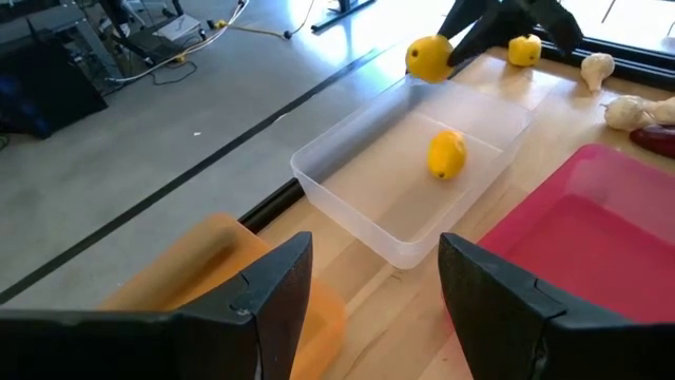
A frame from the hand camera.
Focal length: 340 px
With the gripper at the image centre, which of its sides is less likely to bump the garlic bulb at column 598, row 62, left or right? left
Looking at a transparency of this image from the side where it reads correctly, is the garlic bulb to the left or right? right
